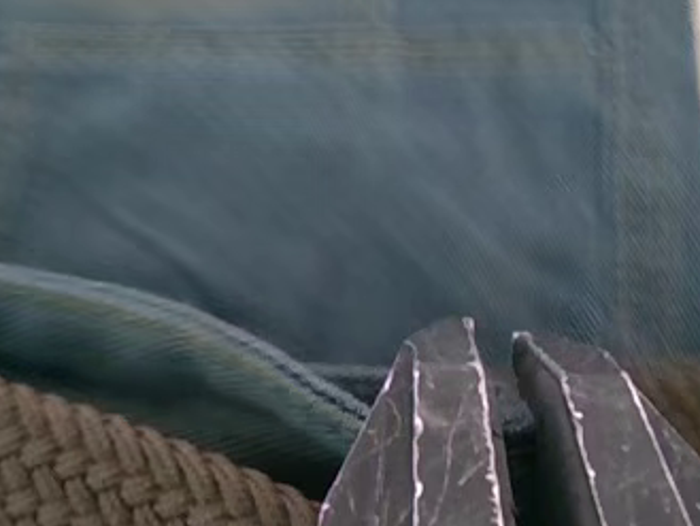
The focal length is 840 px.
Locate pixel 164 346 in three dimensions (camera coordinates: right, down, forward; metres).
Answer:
(-0.027, 0.012, 0.127)

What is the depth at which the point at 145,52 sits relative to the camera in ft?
0.572

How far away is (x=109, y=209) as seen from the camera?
15.7 cm

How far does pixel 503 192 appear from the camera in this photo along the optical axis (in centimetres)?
14.6

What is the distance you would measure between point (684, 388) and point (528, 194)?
4.8 cm

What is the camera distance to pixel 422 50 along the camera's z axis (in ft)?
0.537

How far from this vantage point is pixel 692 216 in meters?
0.142

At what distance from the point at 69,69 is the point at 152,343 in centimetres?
7.6

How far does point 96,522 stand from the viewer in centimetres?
11.2

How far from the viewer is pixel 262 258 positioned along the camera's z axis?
0.146 meters

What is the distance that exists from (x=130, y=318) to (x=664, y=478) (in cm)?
8.7

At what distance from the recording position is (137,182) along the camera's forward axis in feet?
0.519

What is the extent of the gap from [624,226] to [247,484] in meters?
0.077

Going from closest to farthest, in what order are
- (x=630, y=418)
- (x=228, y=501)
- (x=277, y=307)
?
(x=630, y=418) < (x=228, y=501) < (x=277, y=307)

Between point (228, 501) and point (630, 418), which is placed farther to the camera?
point (228, 501)

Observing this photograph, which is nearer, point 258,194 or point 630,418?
point 630,418

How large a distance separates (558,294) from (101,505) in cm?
7.6

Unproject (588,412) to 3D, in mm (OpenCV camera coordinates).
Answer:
(21, 13, 71)

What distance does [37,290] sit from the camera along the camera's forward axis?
0.440ft

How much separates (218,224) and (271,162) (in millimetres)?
15

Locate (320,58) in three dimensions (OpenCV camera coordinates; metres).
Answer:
(-0.006, -0.040, 0.166)

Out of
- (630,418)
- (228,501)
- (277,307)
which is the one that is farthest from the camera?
(277,307)
